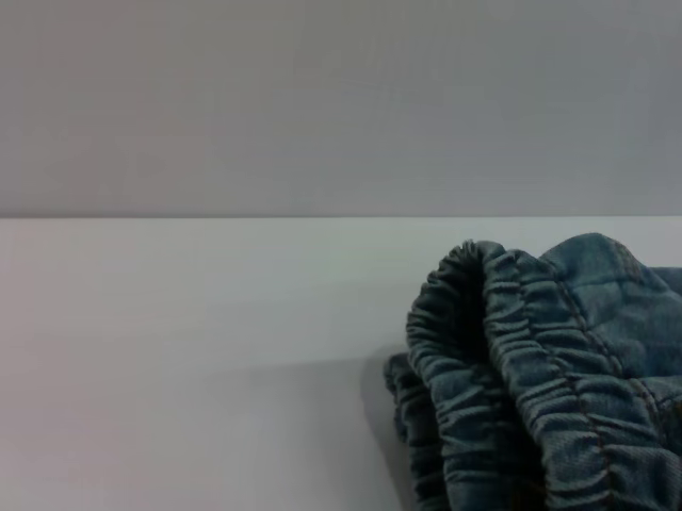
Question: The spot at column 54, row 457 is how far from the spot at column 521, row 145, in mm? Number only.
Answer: 304

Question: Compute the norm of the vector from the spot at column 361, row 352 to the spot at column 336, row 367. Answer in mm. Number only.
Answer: 18

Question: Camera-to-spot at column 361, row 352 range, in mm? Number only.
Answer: 296

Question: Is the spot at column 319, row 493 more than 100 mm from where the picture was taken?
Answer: yes

